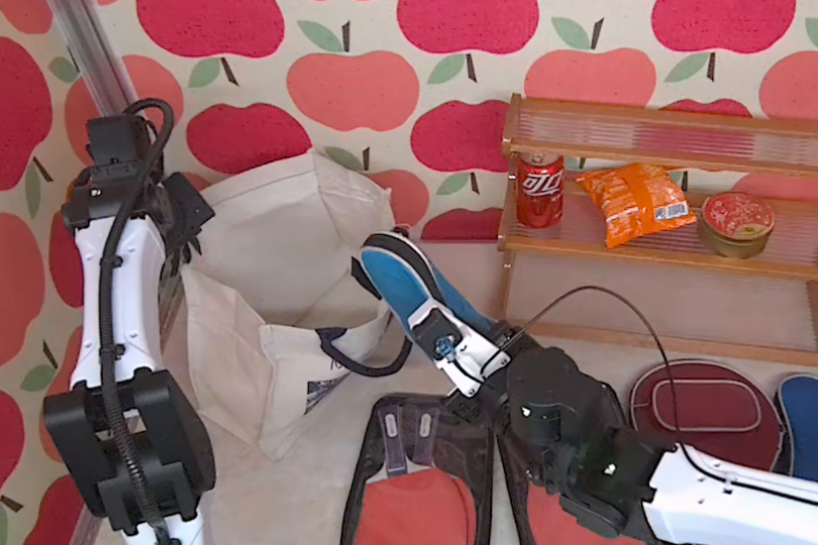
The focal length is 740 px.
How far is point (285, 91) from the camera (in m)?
1.061
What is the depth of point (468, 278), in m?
1.186
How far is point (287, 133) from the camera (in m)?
1.102
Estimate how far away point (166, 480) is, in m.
0.589
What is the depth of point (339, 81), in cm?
104.0
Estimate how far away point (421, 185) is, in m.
1.182
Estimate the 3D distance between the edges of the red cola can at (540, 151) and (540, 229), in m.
0.113
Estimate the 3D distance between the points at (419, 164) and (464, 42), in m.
0.215
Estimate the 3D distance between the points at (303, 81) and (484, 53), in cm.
25.8
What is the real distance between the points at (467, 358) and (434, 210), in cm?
63.9
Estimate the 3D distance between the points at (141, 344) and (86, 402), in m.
0.058
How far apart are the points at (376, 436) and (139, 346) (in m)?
0.428
